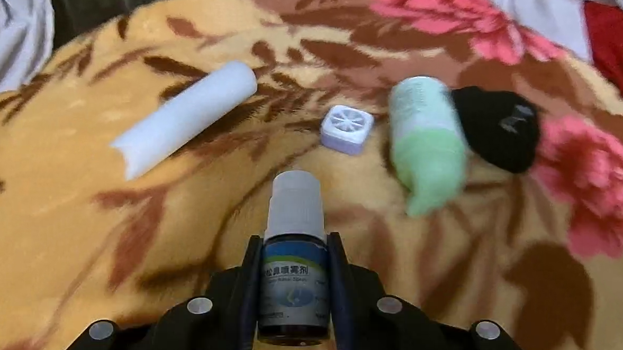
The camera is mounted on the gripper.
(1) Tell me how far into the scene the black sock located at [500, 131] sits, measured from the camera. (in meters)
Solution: 0.192 m.
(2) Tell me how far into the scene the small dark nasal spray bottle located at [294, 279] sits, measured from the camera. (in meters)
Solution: 0.097 m.
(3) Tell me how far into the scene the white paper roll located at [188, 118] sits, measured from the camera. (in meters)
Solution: 0.209 m.
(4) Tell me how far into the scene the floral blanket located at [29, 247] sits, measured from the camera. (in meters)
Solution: 0.157 m.
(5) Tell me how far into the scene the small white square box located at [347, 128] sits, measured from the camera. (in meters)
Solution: 0.216 m.
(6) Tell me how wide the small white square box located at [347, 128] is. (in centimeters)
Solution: 3.3 cm.
